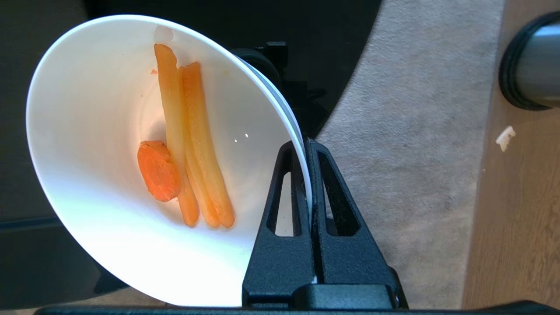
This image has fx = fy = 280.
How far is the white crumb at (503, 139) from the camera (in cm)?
73.0
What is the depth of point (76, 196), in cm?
13.0
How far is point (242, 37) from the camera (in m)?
0.25
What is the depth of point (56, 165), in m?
0.12
